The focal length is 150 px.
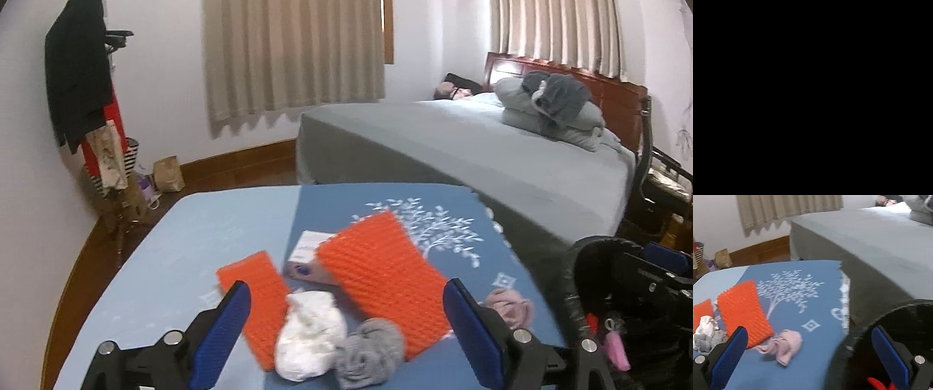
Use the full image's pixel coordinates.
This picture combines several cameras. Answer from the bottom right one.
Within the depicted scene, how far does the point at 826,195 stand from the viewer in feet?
6.336

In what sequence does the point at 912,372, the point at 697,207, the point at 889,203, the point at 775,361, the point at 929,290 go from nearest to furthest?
the point at 912,372
the point at 775,361
the point at 929,290
the point at 697,207
the point at 889,203

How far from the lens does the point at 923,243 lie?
63.4 centimetres

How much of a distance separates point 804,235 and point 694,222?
1.656 meters

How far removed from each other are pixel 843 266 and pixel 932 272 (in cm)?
46.5

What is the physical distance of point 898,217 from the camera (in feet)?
3.989

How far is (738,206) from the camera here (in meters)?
1.636

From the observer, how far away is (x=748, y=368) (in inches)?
8.53

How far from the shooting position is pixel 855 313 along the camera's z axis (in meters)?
0.799

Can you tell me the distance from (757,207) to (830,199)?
1079mm

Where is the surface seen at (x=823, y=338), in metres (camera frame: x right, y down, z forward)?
(0.018, 0.080, 0.253)

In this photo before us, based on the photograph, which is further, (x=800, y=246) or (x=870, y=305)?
(x=800, y=246)

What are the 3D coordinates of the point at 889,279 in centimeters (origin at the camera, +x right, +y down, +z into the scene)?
(26.8, -4.3, 48.5)

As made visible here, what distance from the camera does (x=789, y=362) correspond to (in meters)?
0.222

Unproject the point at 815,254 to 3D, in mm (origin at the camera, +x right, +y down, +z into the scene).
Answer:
(22, -298, 1176)

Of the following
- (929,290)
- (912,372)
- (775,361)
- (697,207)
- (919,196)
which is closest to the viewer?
(912,372)

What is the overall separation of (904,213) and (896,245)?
126.8cm

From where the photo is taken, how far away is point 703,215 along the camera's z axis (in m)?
1.513

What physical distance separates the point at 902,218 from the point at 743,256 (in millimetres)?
2110

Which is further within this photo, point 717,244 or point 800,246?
point 717,244

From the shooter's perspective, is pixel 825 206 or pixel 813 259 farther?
pixel 825 206

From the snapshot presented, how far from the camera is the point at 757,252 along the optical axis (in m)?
2.098

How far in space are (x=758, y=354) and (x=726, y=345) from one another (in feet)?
0.597
